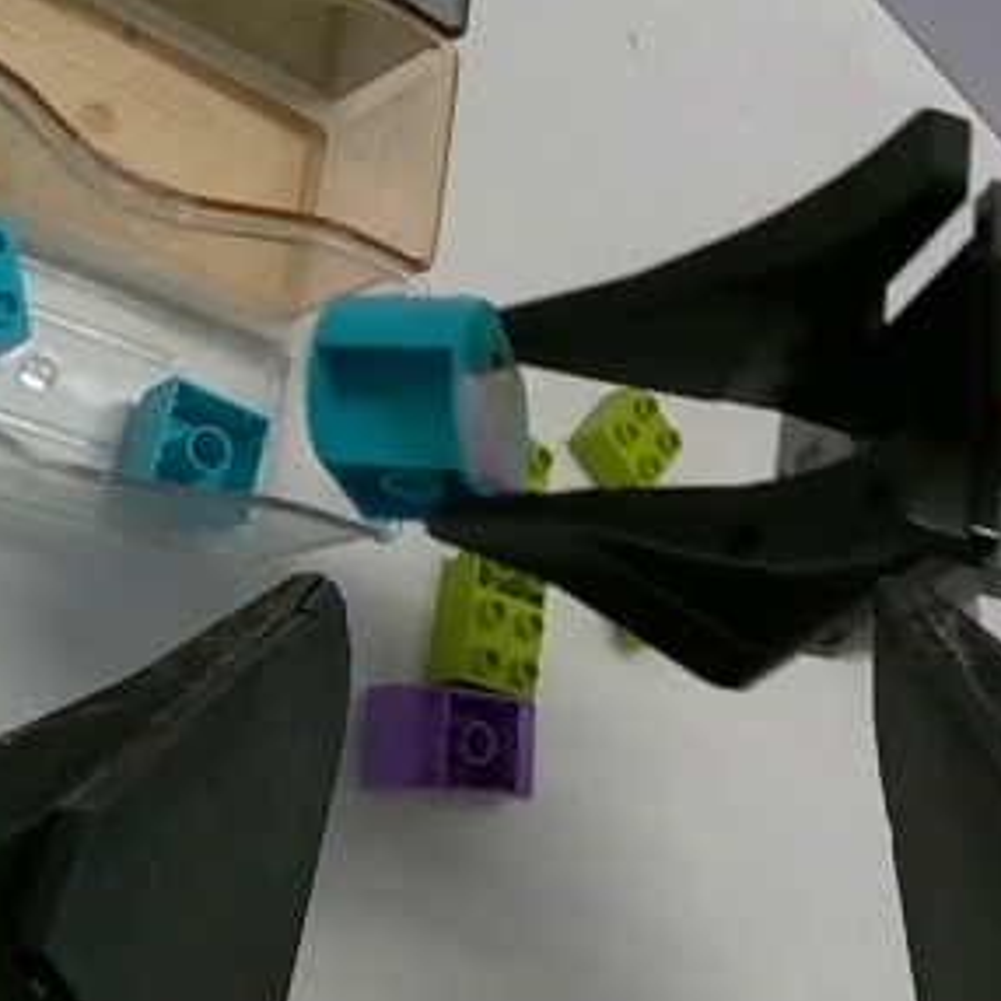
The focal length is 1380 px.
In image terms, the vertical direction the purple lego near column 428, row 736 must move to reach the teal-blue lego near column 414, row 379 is up.
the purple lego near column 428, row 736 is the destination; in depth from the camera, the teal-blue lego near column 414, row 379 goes farther
